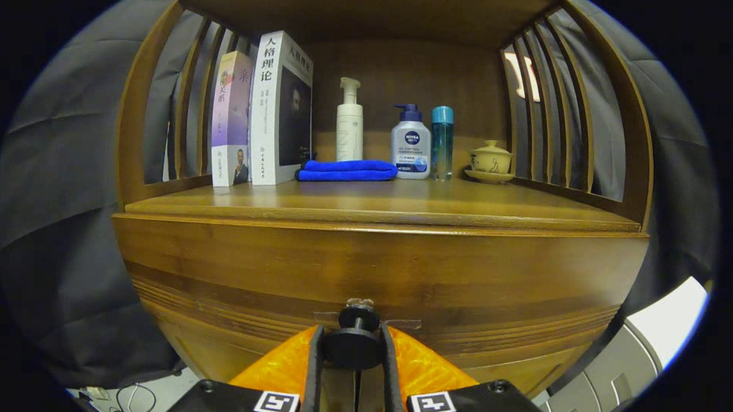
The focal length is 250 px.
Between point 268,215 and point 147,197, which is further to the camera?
point 147,197

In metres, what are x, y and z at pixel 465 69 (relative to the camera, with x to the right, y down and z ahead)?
(0.219, -0.354, 0.448)

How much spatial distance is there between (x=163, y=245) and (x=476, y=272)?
265mm

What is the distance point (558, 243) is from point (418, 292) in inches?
4.35

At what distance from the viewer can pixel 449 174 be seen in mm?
413

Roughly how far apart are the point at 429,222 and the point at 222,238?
0.15 meters

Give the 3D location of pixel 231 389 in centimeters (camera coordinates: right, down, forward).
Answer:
(-4.8, 7.3, 5.5)

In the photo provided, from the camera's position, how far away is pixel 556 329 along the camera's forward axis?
0.15 metres

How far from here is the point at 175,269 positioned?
7.02 inches

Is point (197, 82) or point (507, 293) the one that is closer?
point (507, 293)

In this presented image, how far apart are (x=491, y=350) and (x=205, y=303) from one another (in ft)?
0.86

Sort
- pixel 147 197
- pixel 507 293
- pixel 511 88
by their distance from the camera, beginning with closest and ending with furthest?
pixel 507 293, pixel 147 197, pixel 511 88

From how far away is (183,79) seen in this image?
251 mm

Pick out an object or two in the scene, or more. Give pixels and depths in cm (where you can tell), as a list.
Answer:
- folded blue cloth [348,171]: 34.9 cm
- white-and-blue pump bottle [410,144]: 38.2 cm
- round dark knob [355,342]: 11.7 cm
- white pump bottle [348,124]: 39.5 cm
- slim teal bottle [442,142]: 39.8 cm
- countertop [390,206]

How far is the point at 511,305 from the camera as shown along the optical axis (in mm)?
153

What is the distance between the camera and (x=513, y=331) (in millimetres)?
156

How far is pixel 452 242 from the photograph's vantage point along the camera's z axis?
152 millimetres

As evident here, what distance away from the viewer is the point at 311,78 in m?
0.42
